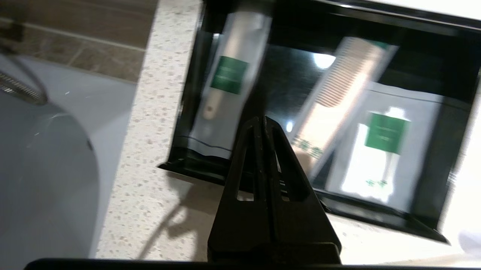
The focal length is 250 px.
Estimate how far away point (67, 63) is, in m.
0.504
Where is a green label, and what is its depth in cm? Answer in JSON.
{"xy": [387, 149], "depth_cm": 19.8}
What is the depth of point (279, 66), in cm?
21.3
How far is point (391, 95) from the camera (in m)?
0.198
